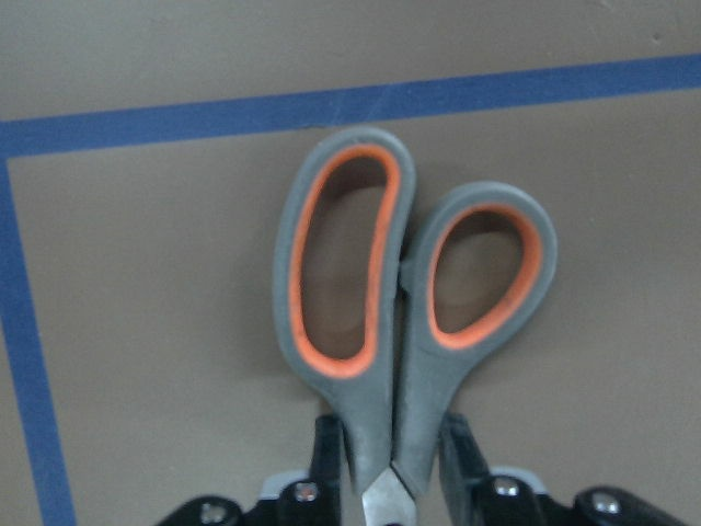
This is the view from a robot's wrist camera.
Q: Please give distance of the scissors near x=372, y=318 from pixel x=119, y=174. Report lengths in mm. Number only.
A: 82
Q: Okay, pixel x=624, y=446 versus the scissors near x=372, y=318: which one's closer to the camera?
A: scissors near x=372, y=318
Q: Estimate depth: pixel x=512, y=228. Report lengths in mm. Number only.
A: 150
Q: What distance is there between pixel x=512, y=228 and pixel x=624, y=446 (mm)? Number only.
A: 81
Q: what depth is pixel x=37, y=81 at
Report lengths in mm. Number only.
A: 139
